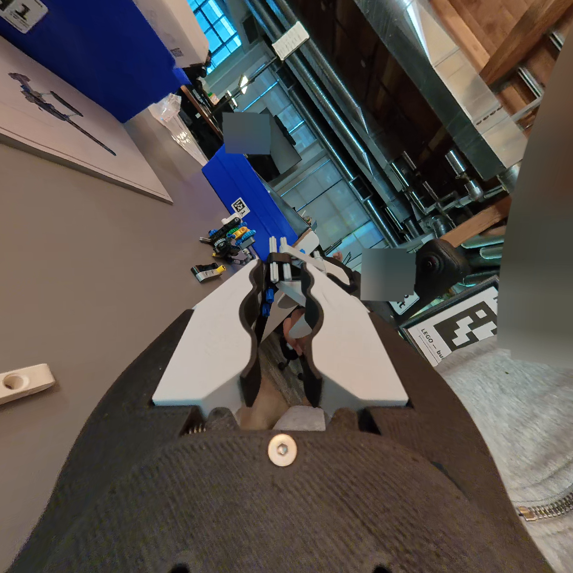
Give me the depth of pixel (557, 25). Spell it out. One thousand nine hundred fifty-eight millimetres
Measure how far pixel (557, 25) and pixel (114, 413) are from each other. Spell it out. Three thousand six hundred forty-nine millimetres
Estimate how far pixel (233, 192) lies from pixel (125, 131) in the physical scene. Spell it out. Two hundred seventy-seven millimetres
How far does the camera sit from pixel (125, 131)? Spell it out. Two hundred ninety-six millimetres
